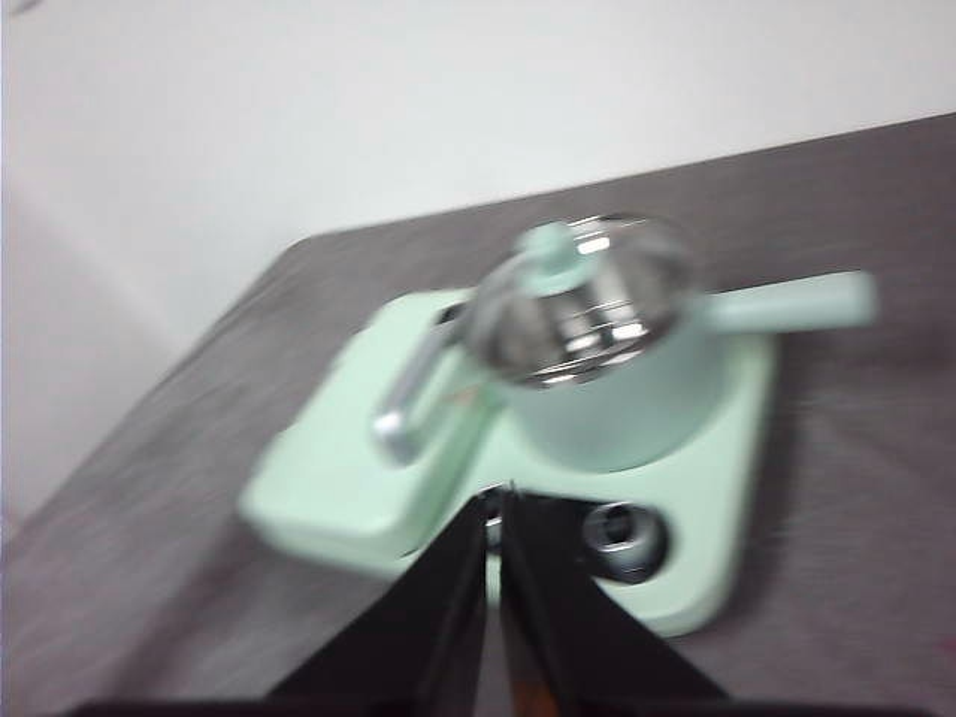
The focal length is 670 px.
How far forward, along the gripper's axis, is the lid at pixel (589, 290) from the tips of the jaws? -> Still 29.9 cm.
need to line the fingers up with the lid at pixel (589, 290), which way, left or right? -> Right, no doubt.
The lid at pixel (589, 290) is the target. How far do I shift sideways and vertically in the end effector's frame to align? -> The gripper should go 6.1 cm to the right and 4.1 cm down.
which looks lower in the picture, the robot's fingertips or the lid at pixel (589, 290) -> The robot's fingertips are lower in the picture.
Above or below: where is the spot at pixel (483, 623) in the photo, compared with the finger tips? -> In the photo, the spot at pixel (483, 623) is below the finger tips.
